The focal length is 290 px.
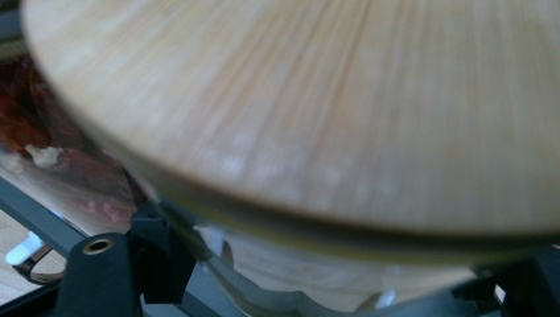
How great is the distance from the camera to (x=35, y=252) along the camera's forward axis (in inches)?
7.19

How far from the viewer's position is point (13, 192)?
6.58 inches

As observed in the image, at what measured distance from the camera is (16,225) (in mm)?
303

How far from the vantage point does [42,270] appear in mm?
192

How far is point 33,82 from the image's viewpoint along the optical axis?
77 millimetres

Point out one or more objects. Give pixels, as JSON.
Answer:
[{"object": "lid", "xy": [317, 112]}]

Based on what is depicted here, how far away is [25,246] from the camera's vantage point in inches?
7.17
